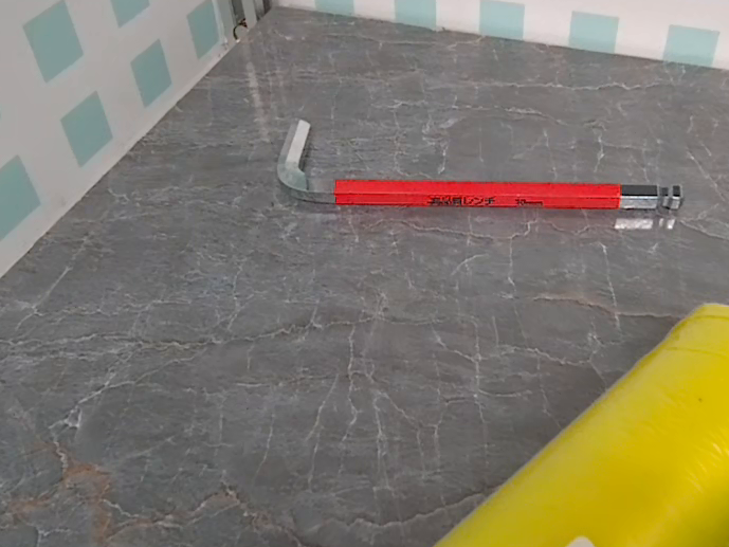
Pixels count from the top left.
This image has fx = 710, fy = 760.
(1) Point [657, 180] to point [654, 127], how far?
A: 0.194 m
B: 0.042 m
C: 0.019 m
D: 0.090 m
Solution: B
(2) How far into the scene is point [13, 225], counting from the camera?
A: 0.737 m
B: 1.427 m
C: 0.380 m
Solution: C
(3) Which one is farther, camera-wise: point [124, 349] or point [527, 181]?
A: point [527, 181]
B: point [124, 349]
Solution: A
(4) Is point [657, 180] further away from the camera than point [629, 38]?
A: Yes
B: No
Solution: B
(5) How distant is point [124, 349] from point [13, 225]?
A: 0.143 m
B: 0.076 m
Solution: A
(6) Compute the depth of point [654, 127] in camera coordinates.
A: 0.732 m
B: 0.343 m
C: 1.070 m
D: 0.502 m
Solution: B
(7) Is distance camera to point [4, 261] smaller than 0.8 m?
A: No
B: Yes
Solution: B
